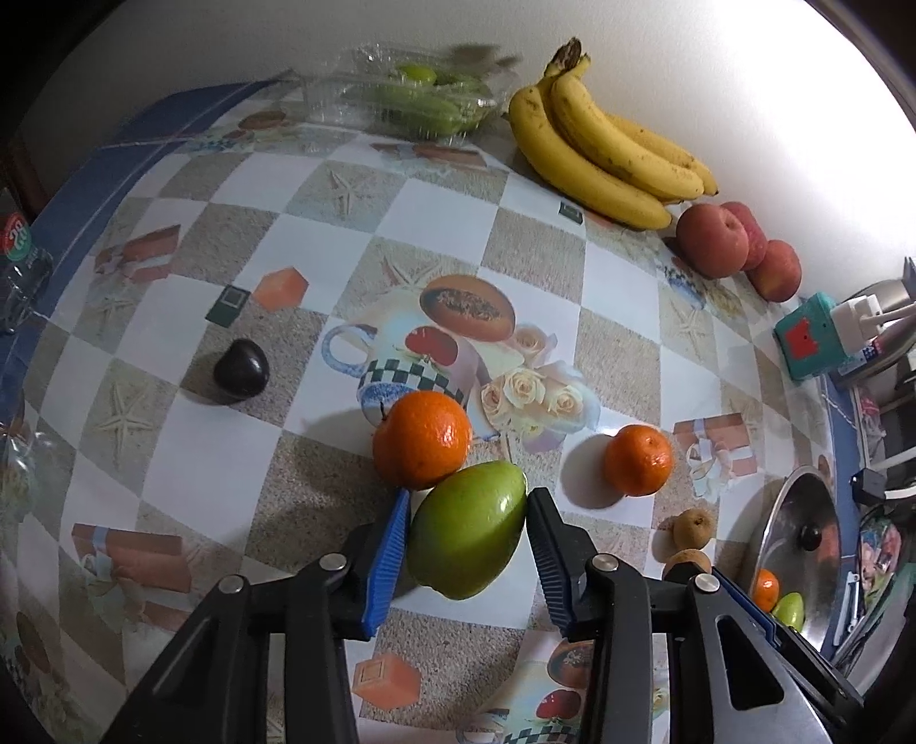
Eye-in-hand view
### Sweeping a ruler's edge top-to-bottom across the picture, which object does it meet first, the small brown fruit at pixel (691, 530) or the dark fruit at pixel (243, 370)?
the dark fruit

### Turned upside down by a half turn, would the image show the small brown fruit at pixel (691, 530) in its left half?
yes

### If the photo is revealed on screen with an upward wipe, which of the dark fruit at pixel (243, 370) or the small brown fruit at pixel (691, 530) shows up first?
the small brown fruit

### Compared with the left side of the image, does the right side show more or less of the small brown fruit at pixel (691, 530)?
more

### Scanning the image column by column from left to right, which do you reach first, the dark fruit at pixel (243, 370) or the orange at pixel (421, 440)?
the dark fruit

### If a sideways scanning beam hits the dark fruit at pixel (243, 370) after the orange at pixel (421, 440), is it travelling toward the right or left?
left

